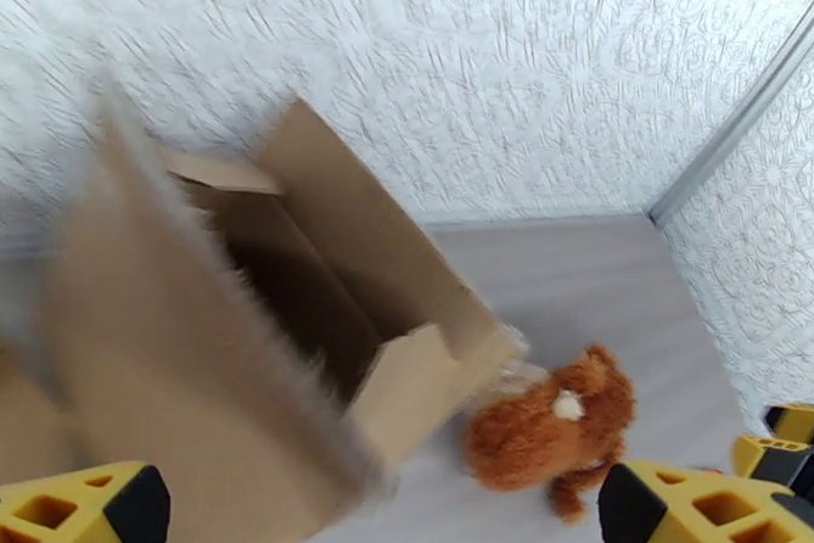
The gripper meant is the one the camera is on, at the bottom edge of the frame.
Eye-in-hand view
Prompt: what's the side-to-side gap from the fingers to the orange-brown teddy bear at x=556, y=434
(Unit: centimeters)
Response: 13.6 right

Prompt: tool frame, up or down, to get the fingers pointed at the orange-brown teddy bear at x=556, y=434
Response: down

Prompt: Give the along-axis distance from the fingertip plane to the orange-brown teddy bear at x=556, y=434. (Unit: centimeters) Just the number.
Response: 19.8

